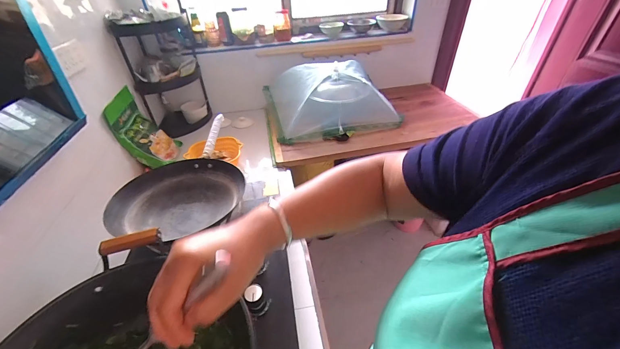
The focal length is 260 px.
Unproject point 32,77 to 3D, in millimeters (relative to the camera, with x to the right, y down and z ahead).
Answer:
(-588, -207, 560)

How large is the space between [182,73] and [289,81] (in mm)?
500

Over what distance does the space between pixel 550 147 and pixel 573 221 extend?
0.05 m

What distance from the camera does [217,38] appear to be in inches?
53.28

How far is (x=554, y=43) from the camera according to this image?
202.3cm

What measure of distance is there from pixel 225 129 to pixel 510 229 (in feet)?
4.68

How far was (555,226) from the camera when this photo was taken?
16.0 centimetres

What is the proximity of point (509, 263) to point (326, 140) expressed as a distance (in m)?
1.06

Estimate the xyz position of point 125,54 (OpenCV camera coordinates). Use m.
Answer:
(-0.783, -0.508, 1.117)

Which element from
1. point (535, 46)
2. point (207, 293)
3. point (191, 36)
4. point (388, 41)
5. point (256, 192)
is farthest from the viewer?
point (535, 46)

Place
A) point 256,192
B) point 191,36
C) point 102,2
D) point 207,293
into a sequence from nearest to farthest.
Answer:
1. point 207,293
2. point 256,192
3. point 102,2
4. point 191,36

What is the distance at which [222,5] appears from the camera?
1324 millimetres

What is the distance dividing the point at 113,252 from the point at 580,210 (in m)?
0.59

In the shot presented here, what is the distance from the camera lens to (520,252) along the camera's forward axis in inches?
6.72

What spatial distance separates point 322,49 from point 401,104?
53.3 centimetres

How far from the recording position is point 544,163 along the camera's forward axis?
0.18m

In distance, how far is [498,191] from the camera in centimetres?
20.0

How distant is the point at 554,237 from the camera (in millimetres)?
158

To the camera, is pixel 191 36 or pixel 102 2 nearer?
pixel 102 2

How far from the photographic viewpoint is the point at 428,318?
0.667 feet

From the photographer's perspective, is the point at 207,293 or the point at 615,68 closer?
the point at 207,293

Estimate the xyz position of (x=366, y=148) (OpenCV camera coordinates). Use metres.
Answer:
(0.242, -0.110, 1.137)
